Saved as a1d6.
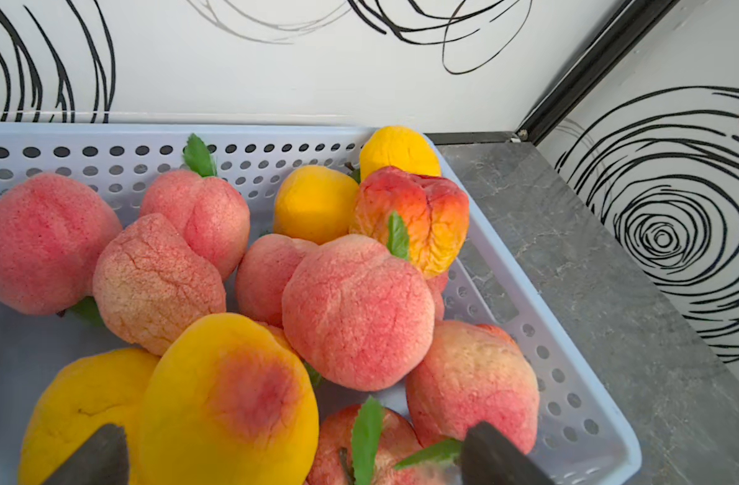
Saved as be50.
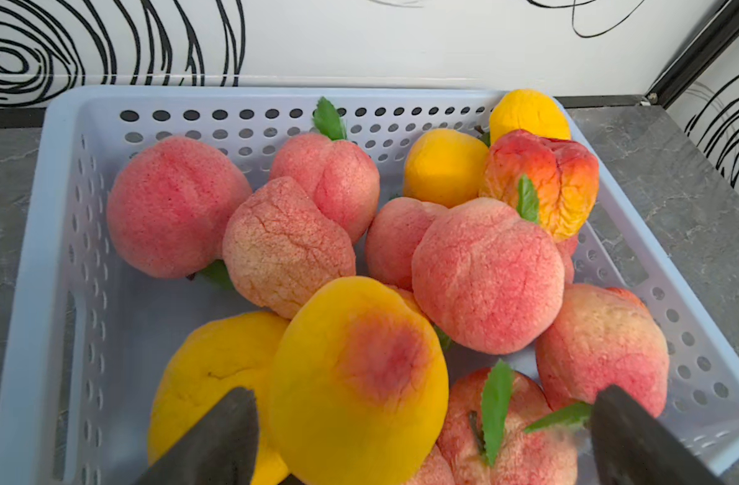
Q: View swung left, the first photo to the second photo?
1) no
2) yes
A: 2
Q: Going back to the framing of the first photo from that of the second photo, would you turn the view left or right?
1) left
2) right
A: 2
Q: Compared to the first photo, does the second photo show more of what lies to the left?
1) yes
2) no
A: 1
